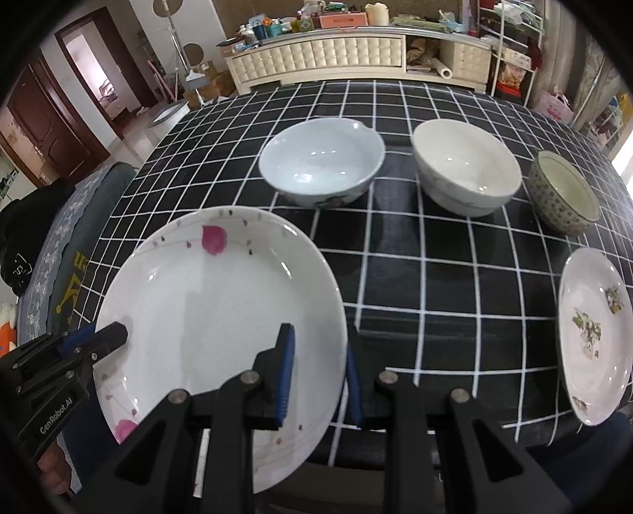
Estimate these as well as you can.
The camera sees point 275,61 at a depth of 1119 mm.
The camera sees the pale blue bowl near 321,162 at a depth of 236 mm.
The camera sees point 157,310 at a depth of 159 mm.
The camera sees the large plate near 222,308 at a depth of 156 mm.
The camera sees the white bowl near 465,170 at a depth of 213 mm.
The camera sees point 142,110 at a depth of 2204 mm.
